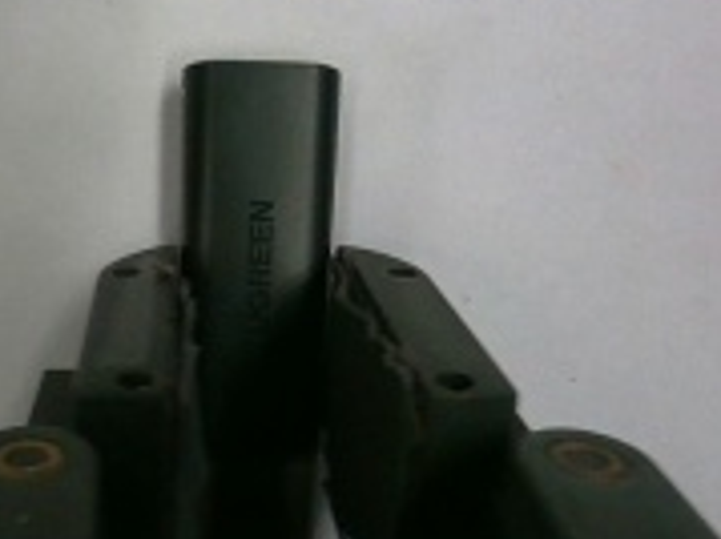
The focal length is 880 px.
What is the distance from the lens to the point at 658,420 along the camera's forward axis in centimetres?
12.0

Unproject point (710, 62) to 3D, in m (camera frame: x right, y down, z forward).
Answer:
(0.043, -0.026, 0.122)

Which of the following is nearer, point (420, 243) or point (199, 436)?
point (199, 436)

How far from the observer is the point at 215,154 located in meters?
0.089

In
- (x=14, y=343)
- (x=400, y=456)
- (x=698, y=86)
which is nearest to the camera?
(x=400, y=456)

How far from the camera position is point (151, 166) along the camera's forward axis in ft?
0.348

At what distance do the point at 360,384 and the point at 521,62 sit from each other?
0.053 metres

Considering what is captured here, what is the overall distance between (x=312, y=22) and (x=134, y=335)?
2.08 inches

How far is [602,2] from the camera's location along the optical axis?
0.119m

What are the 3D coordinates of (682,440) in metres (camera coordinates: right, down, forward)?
(0.040, 0.022, 0.121)

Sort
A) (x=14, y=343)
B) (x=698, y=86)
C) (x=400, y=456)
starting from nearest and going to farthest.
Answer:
(x=400, y=456) → (x=14, y=343) → (x=698, y=86)

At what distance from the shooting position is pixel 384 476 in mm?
77

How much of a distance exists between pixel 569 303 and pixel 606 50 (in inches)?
1.27

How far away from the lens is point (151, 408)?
0.068 m

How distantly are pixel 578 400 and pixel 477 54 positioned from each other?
0.149ft

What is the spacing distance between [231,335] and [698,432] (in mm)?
65

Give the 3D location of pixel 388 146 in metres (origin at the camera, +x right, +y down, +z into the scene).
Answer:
(0.003, -0.015, 0.113)

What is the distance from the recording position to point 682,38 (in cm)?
12.2

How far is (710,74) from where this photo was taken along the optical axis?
122mm

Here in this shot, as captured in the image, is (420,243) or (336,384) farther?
(420,243)

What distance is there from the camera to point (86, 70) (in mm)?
104

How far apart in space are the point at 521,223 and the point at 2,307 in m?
0.066

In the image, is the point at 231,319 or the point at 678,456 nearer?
the point at 231,319
